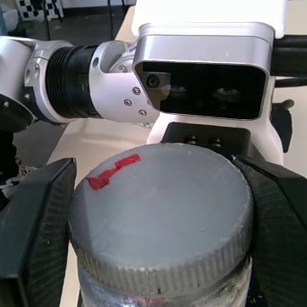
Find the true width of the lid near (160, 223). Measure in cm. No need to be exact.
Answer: 4 cm wide.
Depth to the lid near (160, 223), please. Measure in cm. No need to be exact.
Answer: 8 cm from the camera.
